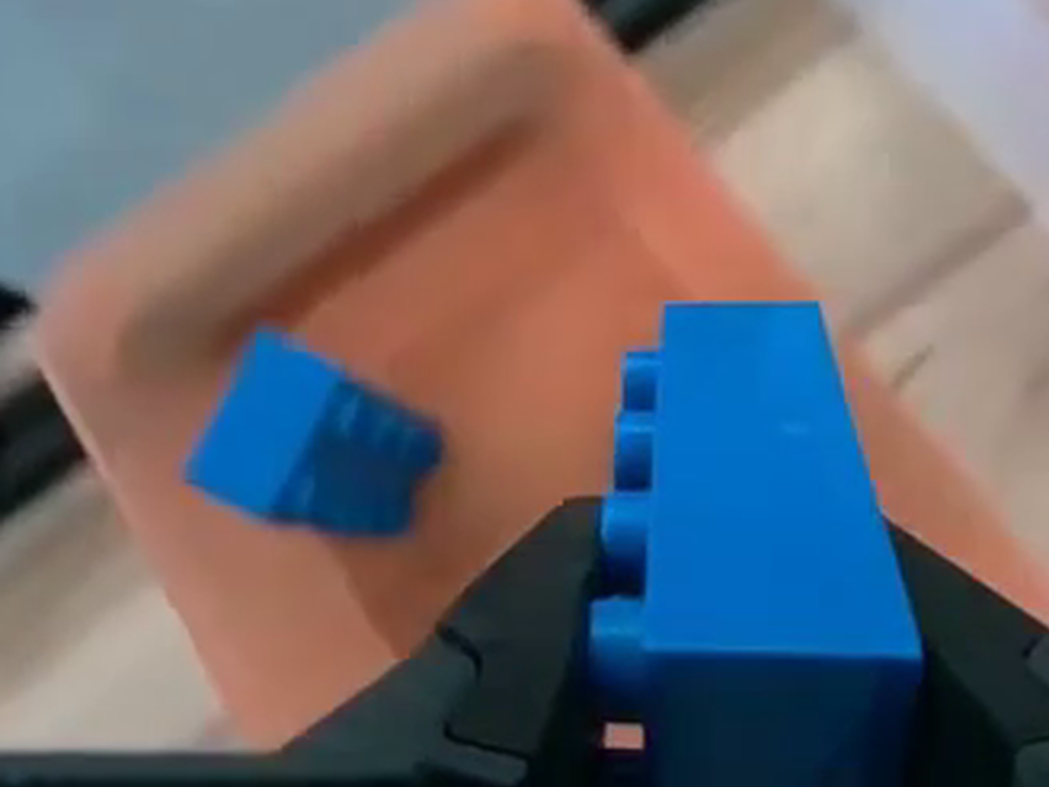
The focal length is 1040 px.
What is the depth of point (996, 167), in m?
0.252
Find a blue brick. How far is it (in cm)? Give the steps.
Location: (759, 558)
Endpoints: (593, 620), (916, 620)
Size in pixels = 916 - 593 = 323 px
Physical size ≈ 2.4 cm
Distance = focal length * physical size / size in pixels = 1040 * 2.4 / 323 = 7.7 cm
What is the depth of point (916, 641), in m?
0.073
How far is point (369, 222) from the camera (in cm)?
26.0
